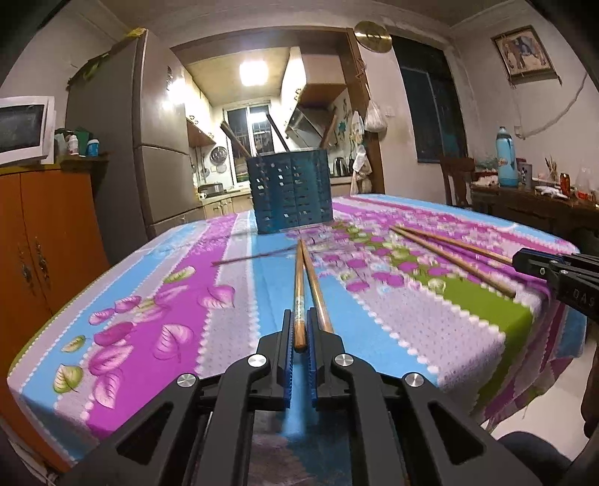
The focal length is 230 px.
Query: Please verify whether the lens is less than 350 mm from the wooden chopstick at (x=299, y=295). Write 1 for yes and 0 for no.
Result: 1
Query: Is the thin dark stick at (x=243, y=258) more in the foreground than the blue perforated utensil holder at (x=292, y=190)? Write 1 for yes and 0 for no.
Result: 1
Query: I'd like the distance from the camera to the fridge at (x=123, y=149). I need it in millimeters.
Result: 702 mm
